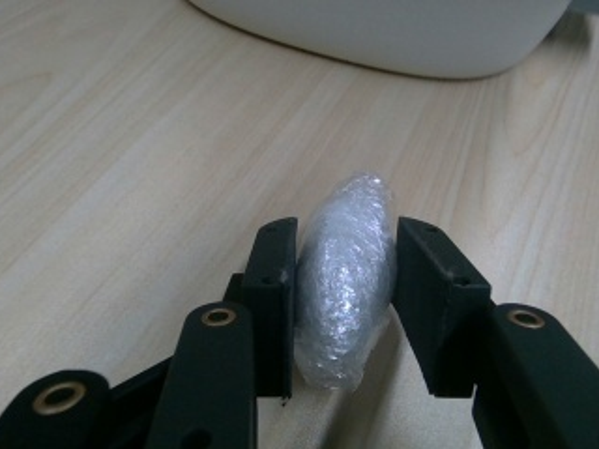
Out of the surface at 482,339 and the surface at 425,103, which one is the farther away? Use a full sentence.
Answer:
Depth comparison of the surface at 482,339 and the surface at 425,103: the farther is the surface at 425,103.
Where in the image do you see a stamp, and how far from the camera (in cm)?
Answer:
This image doesn't seem to have a stamp in it.
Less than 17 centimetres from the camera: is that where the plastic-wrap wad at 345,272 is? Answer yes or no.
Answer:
Yes
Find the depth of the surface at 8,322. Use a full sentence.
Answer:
Relative to the camera, the surface at 8,322 sits at a depth of 10.6 centimetres.
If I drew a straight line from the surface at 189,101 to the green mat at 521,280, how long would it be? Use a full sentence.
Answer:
I can't find the green mat in this picture.
